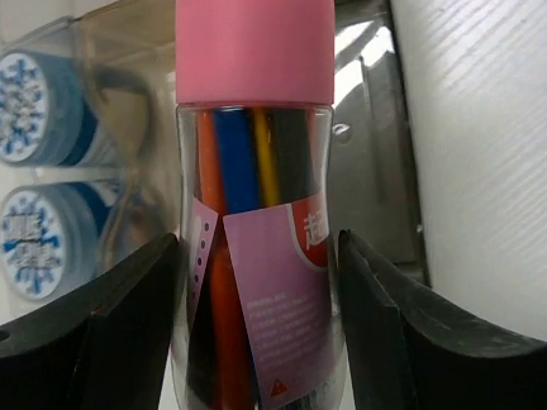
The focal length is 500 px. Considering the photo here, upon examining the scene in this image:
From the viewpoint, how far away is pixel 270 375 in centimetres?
11.9

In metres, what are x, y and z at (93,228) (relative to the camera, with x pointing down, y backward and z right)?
(0.012, -0.262, -0.094)

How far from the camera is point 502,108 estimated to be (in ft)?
0.76

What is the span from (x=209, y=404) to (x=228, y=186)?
0.172ft

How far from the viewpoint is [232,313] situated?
0.12 meters

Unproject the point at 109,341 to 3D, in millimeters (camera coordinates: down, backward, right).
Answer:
(22, -82, -27)

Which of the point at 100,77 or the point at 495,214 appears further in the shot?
the point at 100,77

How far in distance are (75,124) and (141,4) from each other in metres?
0.07

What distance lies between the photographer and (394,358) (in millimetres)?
72

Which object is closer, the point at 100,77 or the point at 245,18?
the point at 245,18

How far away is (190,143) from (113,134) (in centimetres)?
17.1

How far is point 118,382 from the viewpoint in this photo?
8.6 centimetres

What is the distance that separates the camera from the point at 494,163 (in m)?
0.23

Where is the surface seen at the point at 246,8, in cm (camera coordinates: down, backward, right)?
(-4.3, -10.7, -0.6)

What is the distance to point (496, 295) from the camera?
0.783 ft

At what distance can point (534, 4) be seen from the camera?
0.729 feet

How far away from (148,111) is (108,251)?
3.55 inches

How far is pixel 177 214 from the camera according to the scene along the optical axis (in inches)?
12.00

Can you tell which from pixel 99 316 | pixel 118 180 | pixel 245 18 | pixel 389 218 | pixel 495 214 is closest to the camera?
pixel 99 316

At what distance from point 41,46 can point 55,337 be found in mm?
232

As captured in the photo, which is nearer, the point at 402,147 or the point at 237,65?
the point at 237,65

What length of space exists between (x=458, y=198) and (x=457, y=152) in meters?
0.02

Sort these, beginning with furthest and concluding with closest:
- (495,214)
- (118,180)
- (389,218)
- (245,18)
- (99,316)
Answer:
(118,180) → (389,218) → (495,214) → (245,18) → (99,316)
